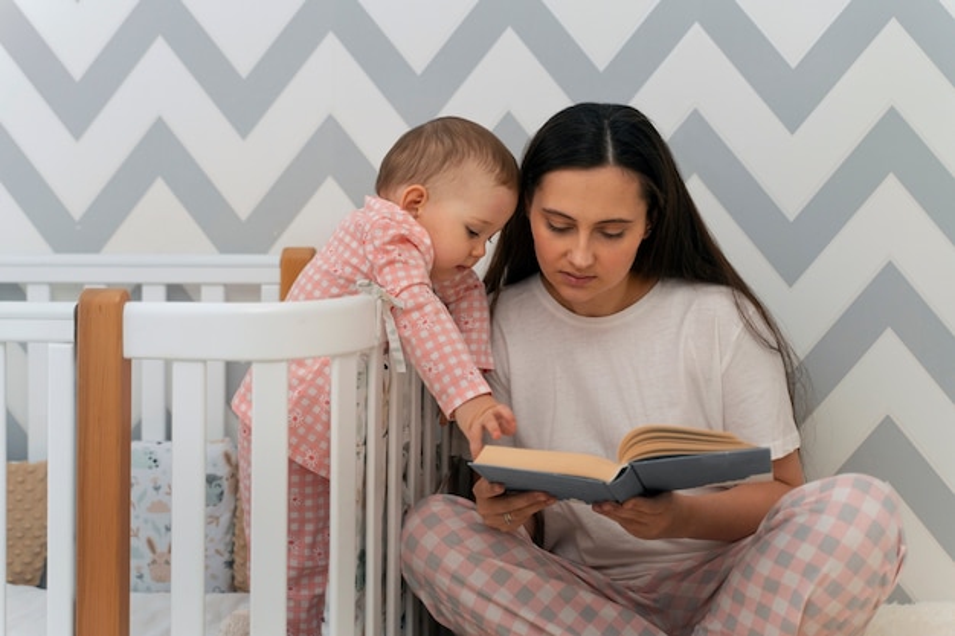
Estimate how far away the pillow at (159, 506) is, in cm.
157.6
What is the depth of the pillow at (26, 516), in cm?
156.2
